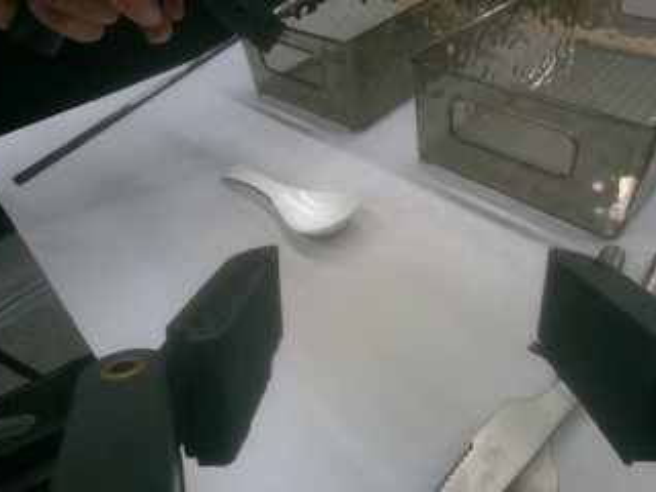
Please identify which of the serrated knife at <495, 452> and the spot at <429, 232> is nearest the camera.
the serrated knife at <495, 452>
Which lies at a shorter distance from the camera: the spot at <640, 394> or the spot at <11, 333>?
the spot at <640, 394>
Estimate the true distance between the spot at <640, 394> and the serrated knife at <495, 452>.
11.6 centimetres
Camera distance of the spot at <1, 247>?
139.5 centimetres
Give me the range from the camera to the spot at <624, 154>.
21.1 centimetres
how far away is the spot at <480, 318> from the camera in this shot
22.6 centimetres
